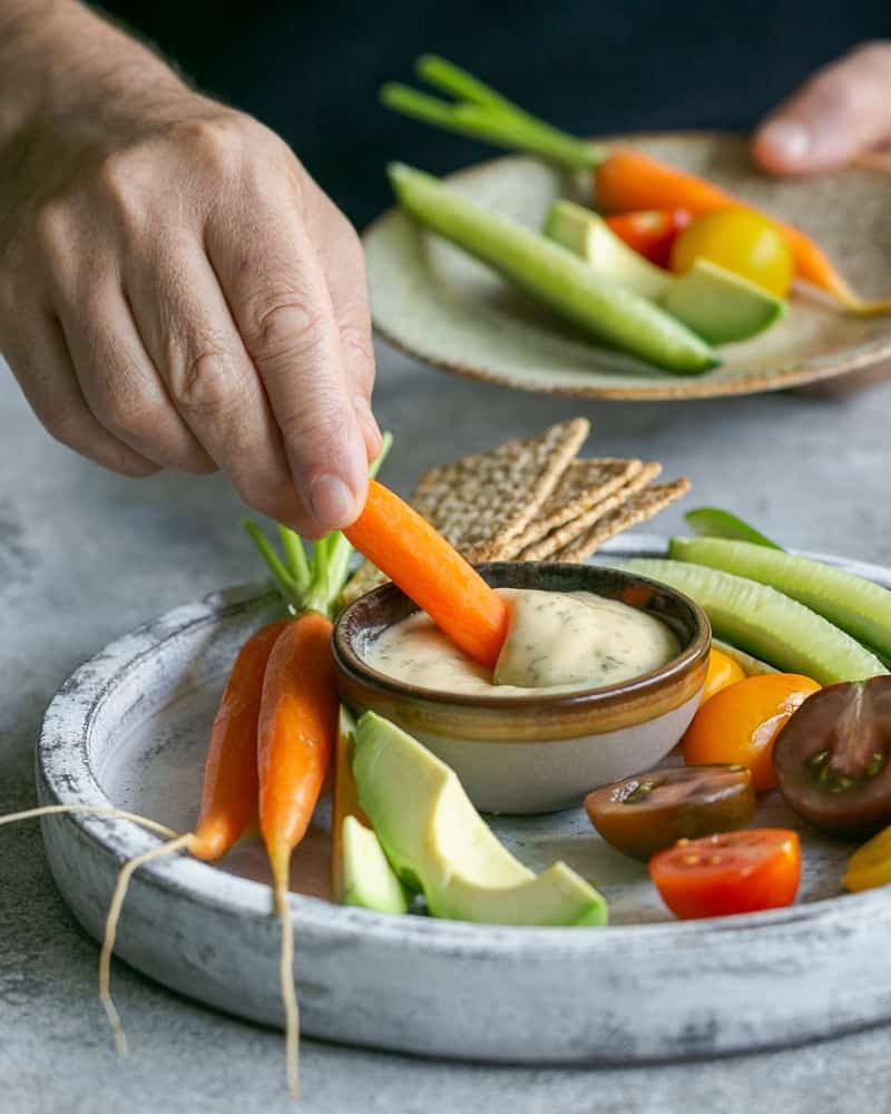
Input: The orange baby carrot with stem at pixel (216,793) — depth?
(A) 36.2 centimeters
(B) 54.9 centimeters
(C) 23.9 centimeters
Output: (B) 54.9 centimeters
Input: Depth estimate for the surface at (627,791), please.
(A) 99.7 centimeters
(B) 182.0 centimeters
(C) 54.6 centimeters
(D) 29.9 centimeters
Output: (C) 54.6 centimeters
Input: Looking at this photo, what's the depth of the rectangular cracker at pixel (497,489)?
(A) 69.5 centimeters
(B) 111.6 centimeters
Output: (A) 69.5 centimeters
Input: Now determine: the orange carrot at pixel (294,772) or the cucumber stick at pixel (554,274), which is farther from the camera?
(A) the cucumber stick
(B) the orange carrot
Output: (A) the cucumber stick
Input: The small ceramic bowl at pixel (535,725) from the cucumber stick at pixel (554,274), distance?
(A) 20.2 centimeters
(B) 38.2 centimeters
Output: (B) 38.2 centimeters
